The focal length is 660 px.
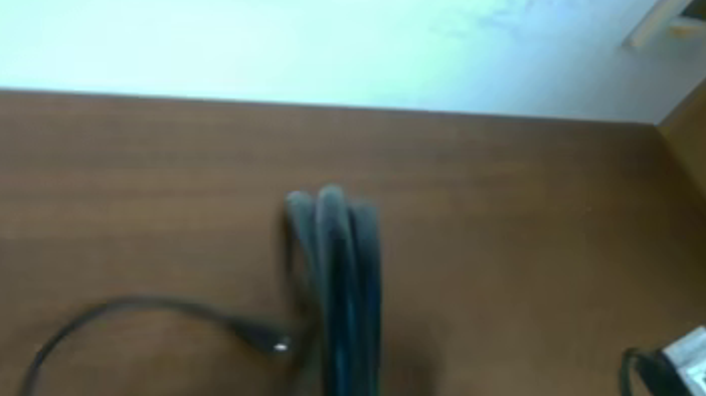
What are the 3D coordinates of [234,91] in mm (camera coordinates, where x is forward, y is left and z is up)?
(636, 114, 103)

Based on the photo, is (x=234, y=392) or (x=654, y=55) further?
(x=654, y=55)

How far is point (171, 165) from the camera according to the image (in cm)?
56.5

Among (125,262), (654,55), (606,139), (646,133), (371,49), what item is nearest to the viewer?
(125,262)

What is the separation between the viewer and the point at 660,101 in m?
0.96

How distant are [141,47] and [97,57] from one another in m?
0.04

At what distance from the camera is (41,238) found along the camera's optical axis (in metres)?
0.47

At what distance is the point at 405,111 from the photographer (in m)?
0.76

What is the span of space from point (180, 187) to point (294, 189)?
0.11m

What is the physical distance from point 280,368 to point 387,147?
296 millimetres

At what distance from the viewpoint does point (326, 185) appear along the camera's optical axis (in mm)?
630

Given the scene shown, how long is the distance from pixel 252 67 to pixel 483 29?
0.25m

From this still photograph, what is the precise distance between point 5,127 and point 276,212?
0.23 m

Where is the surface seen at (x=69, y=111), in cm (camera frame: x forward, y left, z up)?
(55.8, 23.9, 7.3)

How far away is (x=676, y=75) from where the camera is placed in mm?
911

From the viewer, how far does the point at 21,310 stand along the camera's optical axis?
17.16 inches

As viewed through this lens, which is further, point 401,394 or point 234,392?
point 401,394

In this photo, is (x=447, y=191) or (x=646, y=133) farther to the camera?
(x=646, y=133)

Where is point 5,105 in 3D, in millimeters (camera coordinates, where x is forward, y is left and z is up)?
(534, 281, 75)

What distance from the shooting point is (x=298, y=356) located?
499 millimetres

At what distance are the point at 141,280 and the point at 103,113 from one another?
0.558 ft

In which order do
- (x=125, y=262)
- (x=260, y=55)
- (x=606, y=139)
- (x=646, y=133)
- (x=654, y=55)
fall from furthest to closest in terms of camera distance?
(x=646, y=133), (x=606, y=139), (x=654, y=55), (x=260, y=55), (x=125, y=262)

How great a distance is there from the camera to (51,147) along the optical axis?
1.727 ft
